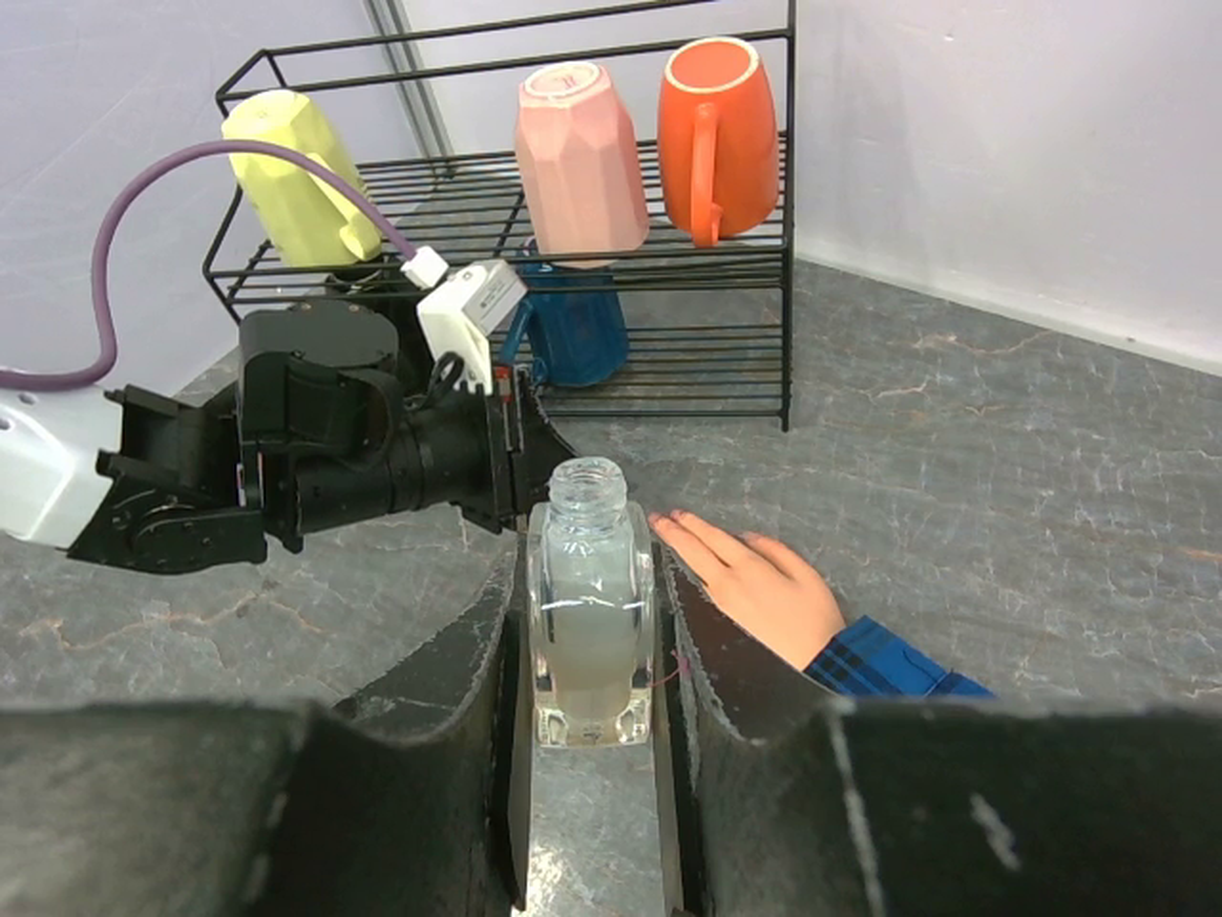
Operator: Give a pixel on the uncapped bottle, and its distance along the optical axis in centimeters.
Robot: (589, 650), 12.5 centimetres
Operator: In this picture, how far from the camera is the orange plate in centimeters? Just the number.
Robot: Orange plate not found.
